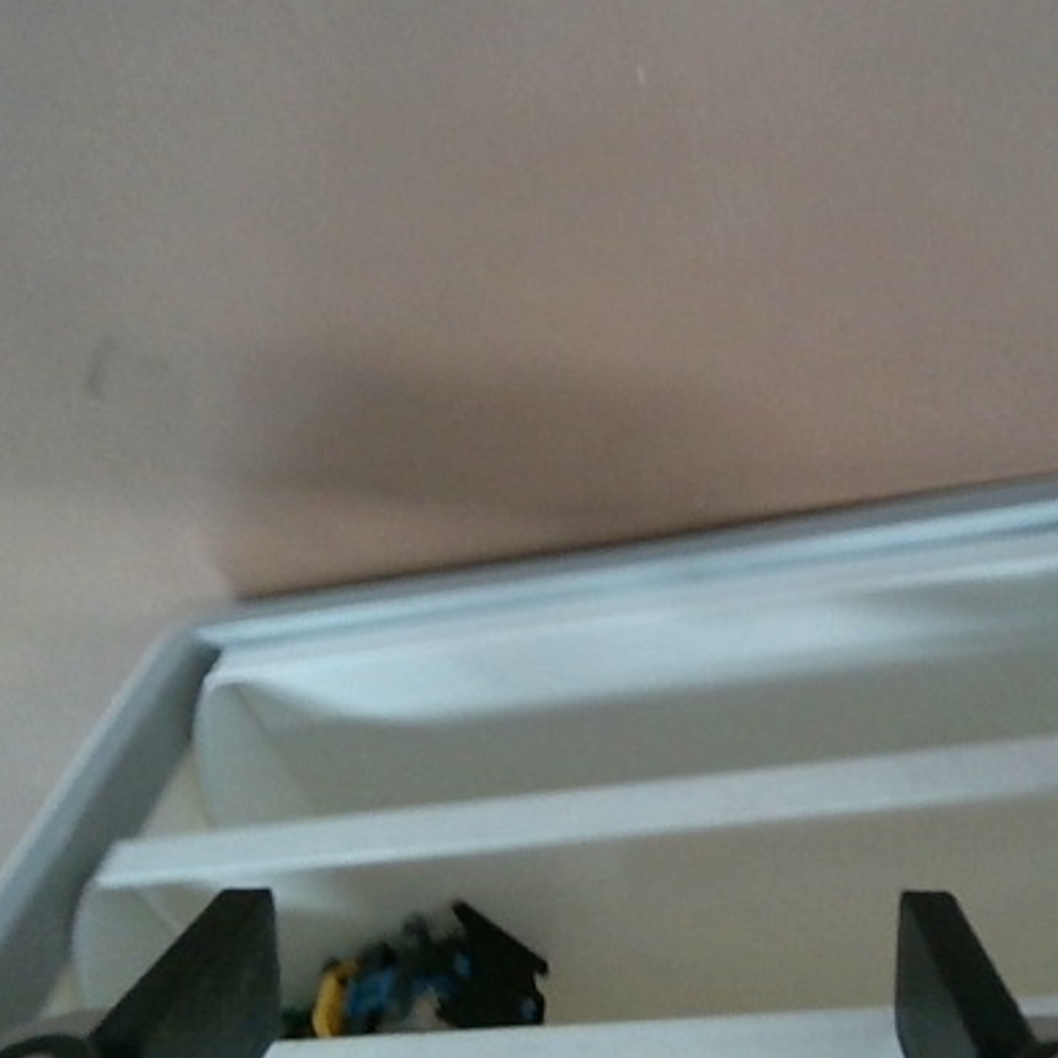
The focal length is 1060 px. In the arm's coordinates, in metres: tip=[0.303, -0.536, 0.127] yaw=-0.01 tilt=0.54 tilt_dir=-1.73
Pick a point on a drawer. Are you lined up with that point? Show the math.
Drawer: at (700, 800)
Where the gripper would land: (655, 485)
Gap right in the picture ~ 0.015 m
Gap up in the picture ~ -0.023 m
Picture right, in the arm's axes = (cos(yaw), sin(yaw)) = (cos(-0.01), sin(-0.01)) = (1.000, -0.010)
Picture up, in the arm's axes = (-sin(yaw), cos(yaw)) = (0.010, 1.000)
Move = gap right * picture right + gap up * picture up = 0.015 * (1.000, -0.010) + (-0.023) * (0.010, 1.000) = (0.015, -0.023) m
New position = tip + move = (0.303, -0.536) + (0.015, -0.023) = (0.318, -0.559) m
Distance to move = sqrt(0.015**2 + (-0.023)**2) = 0.027 m
Lined up (within 0.02 m)? 0.027 >= 0.02, so no
